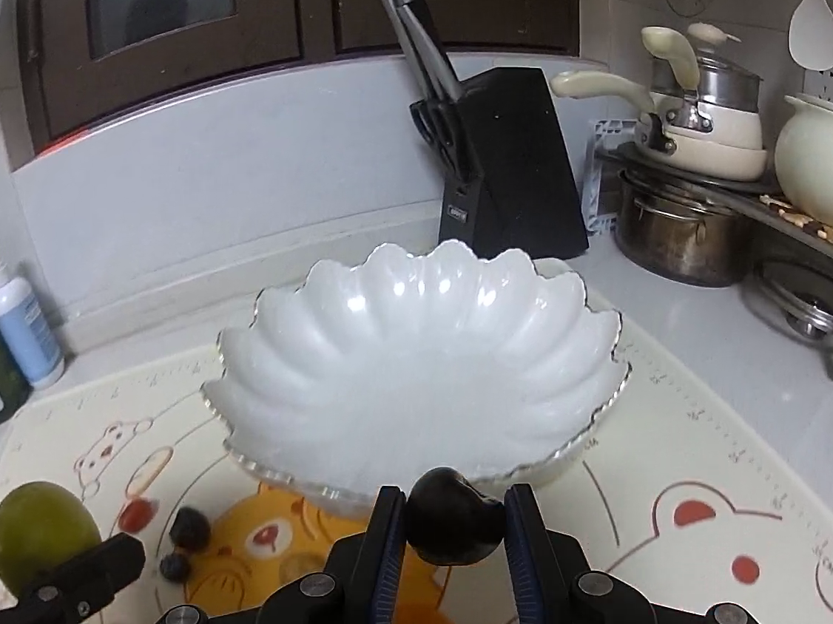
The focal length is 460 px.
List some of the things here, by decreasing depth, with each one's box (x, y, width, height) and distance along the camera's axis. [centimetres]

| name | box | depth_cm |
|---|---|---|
| stainless steel pot | [616, 172, 139, 115] | 46.6 |
| black knife block | [439, 67, 149, 193] | 44.4 |
| white scalloped bowl | [202, 241, 428, 277] | 37.3 |

